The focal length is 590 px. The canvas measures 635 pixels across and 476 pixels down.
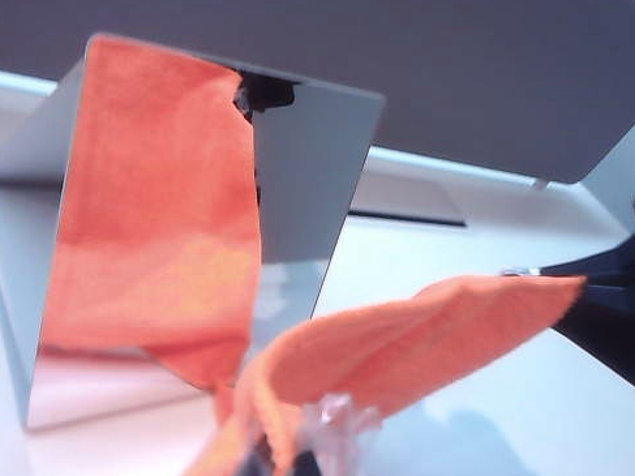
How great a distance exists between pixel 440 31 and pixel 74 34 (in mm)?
413

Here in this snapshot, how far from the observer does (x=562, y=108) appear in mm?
928

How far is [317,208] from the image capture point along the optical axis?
399 mm

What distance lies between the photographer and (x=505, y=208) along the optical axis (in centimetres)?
95.5

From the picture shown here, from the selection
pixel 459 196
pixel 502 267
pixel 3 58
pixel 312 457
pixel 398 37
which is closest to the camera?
pixel 312 457

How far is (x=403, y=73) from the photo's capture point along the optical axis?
74.6cm

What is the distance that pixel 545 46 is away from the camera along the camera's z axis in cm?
80.7

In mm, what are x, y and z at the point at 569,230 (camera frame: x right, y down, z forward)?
(438, -14, 1019)

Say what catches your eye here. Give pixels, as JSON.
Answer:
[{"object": "mirror", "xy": [171, 235]}]

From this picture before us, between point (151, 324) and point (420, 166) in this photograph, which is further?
point (420, 166)

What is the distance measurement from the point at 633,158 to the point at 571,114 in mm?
279

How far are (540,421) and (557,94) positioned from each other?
0.525m

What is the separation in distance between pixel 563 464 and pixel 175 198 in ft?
1.492

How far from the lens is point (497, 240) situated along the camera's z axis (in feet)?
2.808

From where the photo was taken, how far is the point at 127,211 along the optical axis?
32.4 cm

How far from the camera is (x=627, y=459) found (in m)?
0.617

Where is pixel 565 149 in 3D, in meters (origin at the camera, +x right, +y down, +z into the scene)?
(0.430, -0.154, 1.012)

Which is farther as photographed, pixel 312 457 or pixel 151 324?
pixel 151 324
